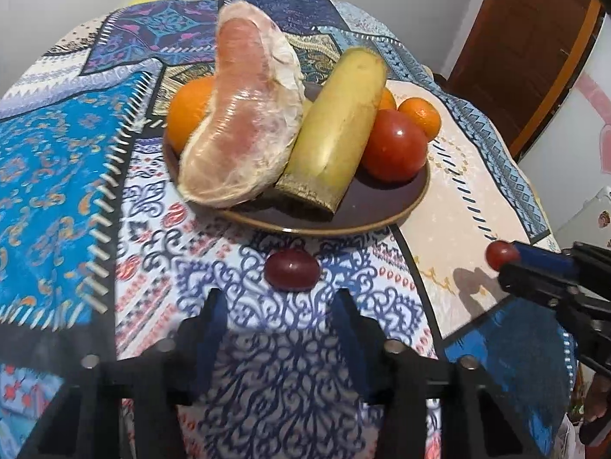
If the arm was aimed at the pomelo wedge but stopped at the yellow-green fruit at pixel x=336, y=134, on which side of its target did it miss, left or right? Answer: right
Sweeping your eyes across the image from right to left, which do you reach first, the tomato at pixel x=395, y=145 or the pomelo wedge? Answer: the tomato
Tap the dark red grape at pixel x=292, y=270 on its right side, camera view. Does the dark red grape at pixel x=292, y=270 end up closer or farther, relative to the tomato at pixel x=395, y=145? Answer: farther
